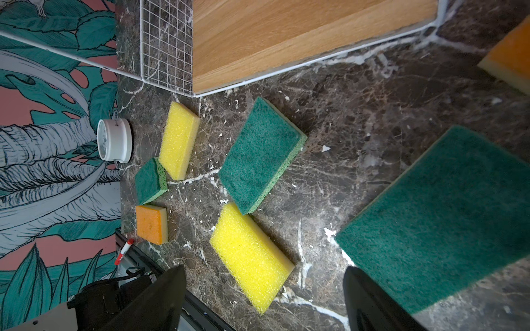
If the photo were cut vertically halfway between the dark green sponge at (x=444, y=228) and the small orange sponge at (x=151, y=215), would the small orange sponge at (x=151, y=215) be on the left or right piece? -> Left.
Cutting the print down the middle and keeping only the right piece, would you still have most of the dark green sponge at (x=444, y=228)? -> Yes.
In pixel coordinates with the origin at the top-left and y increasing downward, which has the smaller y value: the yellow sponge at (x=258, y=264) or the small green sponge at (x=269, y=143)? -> The small green sponge.
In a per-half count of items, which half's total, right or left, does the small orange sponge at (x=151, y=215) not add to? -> Right.
